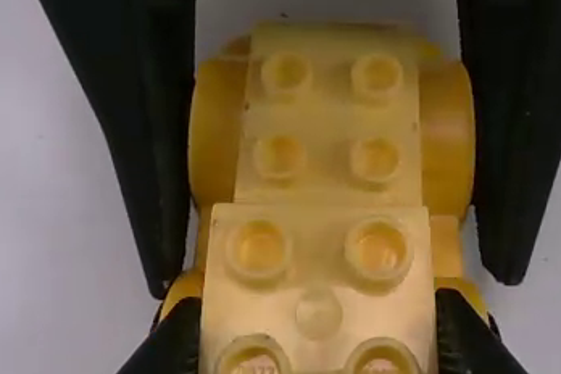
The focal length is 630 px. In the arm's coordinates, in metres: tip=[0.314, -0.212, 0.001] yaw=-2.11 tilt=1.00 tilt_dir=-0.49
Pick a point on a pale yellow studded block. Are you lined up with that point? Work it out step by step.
Pale yellow studded block: at (316, 315)
Spot straight below the gripper: (318, 331)
Gap right in the image ~ 0.001 m
Gap up in the image ~ 0.000 m
Image right, in the arm's axes = (cos(yaw), sin(yaw)) = (cos(-2.11), sin(-2.11)) = (-0.513, -0.858)
Image up, in the arm's axes = (-sin(yaw), cos(yaw)) = (0.858, -0.513)
Move = gap right * image right + gap up * image up = 0.001 * (-0.513, -0.858) + 0.000 * (0.858, -0.513) = (-0.001, -0.001) m
Target = tip + move = (0.314, -0.212) + (-0.001, -0.001) = (0.313, -0.213) m
Distance to move = sqrt((-0.001)**2 + (-0.001)**2) = 0.001 m
Lined up (within 0.02 m)? 0.001 < 0.02, so yes
